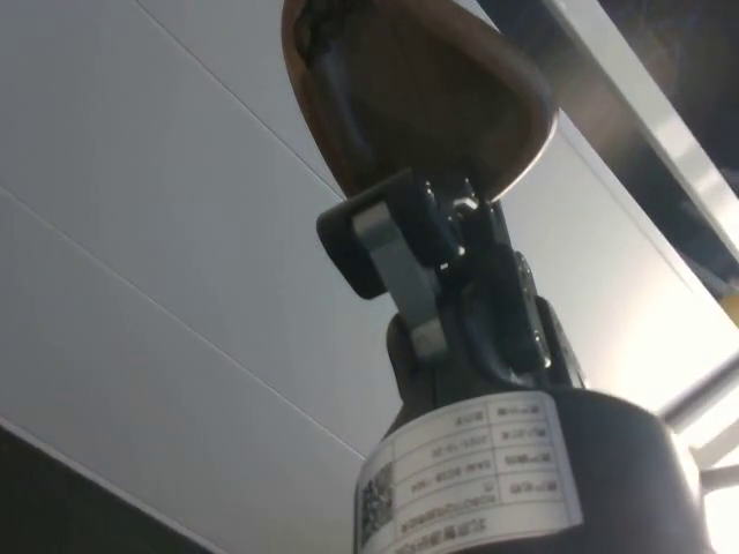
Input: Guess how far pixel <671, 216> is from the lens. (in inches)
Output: Estimated at 89.4 inches.
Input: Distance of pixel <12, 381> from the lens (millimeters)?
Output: I'd say 1402 millimeters.
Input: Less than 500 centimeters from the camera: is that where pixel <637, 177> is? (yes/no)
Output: Yes
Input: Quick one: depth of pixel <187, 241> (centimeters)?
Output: It's roughly 136.0 centimeters from the lens.
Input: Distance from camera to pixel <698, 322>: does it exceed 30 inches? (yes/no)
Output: Yes
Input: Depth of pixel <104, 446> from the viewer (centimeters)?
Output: It's 151.1 centimeters away.
